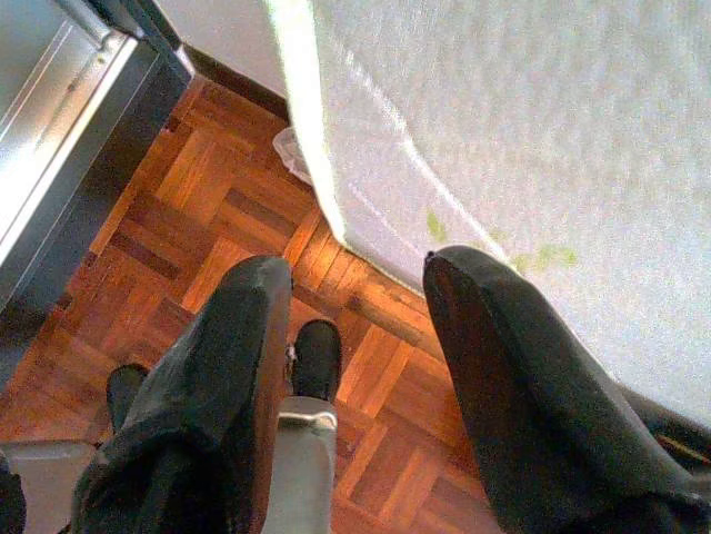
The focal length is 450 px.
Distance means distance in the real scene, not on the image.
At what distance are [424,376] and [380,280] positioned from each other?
16.4 centimetres

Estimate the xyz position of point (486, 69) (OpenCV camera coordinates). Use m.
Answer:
(0.042, -0.062, 0.145)

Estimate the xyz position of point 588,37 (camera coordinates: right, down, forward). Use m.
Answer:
(0.060, -0.058, 0.115)

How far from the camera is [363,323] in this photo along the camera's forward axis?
71.6 centimetres

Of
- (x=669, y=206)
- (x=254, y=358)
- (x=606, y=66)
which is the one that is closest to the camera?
(x=254, y=358)

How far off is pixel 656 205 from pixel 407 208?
0.519 feet

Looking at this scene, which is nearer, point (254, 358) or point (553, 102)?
point (254, 358)

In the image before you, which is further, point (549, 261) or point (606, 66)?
point (549, 261)

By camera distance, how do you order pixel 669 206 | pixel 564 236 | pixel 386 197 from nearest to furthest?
pixel 669 206 < pixel 564 236 < pixel 386 197

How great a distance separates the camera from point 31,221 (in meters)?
0.64

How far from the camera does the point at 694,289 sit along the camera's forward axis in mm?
192

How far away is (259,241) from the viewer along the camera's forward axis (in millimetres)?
728

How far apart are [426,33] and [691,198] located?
10.2 centimetres

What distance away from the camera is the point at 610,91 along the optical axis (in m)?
0.13

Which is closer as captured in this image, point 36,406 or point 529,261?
point 529,261

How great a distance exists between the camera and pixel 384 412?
706 millimetres

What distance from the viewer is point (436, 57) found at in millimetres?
154

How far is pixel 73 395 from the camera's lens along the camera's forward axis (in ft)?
2.39

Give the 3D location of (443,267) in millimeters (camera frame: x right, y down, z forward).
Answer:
(18, 1, 92)

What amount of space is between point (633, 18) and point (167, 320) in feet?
2.43

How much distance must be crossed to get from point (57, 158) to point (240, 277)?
699 millimetres

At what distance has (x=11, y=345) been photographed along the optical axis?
692mm

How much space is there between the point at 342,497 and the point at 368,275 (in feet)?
1.15
